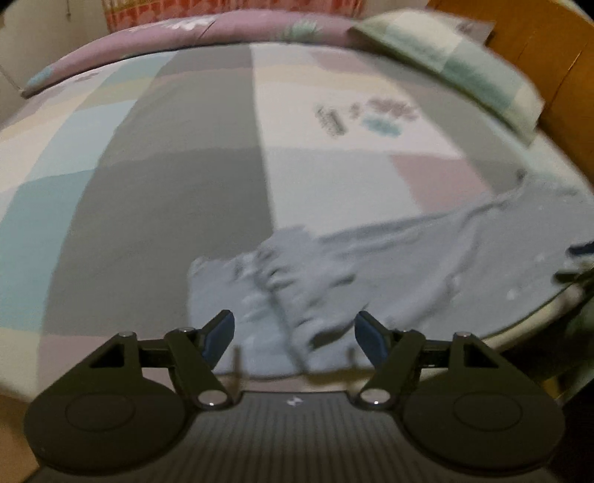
Which is closer: the spot at (x=81, y=96), the spot at (x=95, y=193)?
Options: the spot at (x=81, y=96) | the spot at (x=95, y=193)
=> the spot at (x=95, y=193)
I'd like to know which is nearer the camera: the spot at (x=300, y=300) or the spot at (x=221, y=326).
Options: the spot at (x=300, y=300) | the spot at (x=221, y=326)
=> the spot at (x=221, y=326)
Tell which is farther away: the spot at (x=245, y=196) or the spot at (x=193, y=285).
Options: the spot at (x=193, y=285) | the spot at (x=245, y=196)
=> the spot at (x=245, y=196)
Can you tell how far the spot at (x=287, y=259) is from the camera?
Options: 4.5 inches | 8.8 inches | 2.3 inches
=> 8.8 inches
